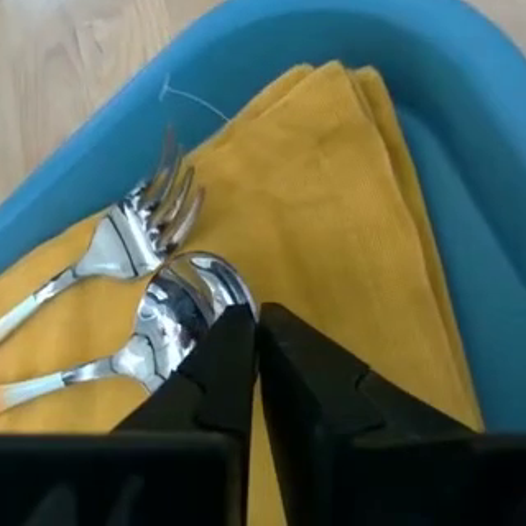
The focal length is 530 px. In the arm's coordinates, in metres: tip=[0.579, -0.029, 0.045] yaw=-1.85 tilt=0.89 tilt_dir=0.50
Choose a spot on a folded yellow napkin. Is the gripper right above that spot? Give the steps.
Folded yellow napkin: pixel (331, 230)
Where the gripper would land: (330, 330)
Gap right in the image ≈ 0.012 m
Gap up in the image ≈ 0.020 m
Image right, in the arm's axes = (cos(yaw), sin(yaw)) = (cos(-1.85), sin(-1.85)) = (-0.276, -0.961)
Image up, in the arm's axes = (-sin(yaw), cos(yaw)) = (0.961, -0.276)
Move = gap right · image right + gap up · image up = 0.012 · (-0.276, -0.961) + 0.020 · (0.961, -0.276) = (0.016, -0.017) m
Goal = tip + move = (0.579, -0.029) + (0.016, -0.017) = (0.595, -0.046) m
Length of the move = √(0.016² + (-0.017)²) = 0.023 m
Lined up (within 0.02 m)? 0.023 ≥ 0.02, so no
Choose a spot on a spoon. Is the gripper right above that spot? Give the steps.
Spoon: pixel (171, 311)
Where the gripper would land: (330, 330)
Gap right in the image ≈ -0.030 m
Gap up in the image ≈ 0.005 m
Image right, in the arm's axes = (cos(yaw), sin(yaw)) = (cos(-1.85), sin(-1.85)) = (-0.276, -0.961)
Image up, in the arm's axes = (-sin(yaw), cos(yaw)) = (0.961, -0.276)
Move = gap right · image right + gap up · image up = -0.030 · (-0.276, -0.961) + 0.005 · (0.961, -0.276) = (0.013, 0.027) m
Goal = tip + move = (0.579, -0.029) + (0.013, 0.027) = (0.592, -0.002) m
Length of the move = √(0.013² + 0.027²) = 0.030 m
Lined up (within 0.02 m)? 0.030 ≥ 0.02, so no
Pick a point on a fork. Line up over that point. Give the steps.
Fork: pixel (140, 216)
Where the gripper would land: (330, 330)
Gap right in the image ≈ -0.048 m
Gap up in the image ≈ 0.034 m
Image right, in the arm's axes = (cos(yaw), sin(yaw)) = (cos(-1.85), sin(-1.85)) = (-0.276, -0.961)
Image up, in the arm's axes = (-sin(yaw), cos(yaw)) = (0.961, -0.276)
Move = gap right · image right + gap up · image up = -0.048 · (-0.276, -0.961) + 0.034 · (0.961, -0.276) = (0.046, 0.037) m
Goal = tip + move = (0.579, -0.029) + (0.046, 0.037) = (0.625, 0.008) m
Length of the move = √(0.046² + 0.037²) = 0.059 m
Lined up already (within 0.02 m)? 0.059 ≥ 0.02, so no
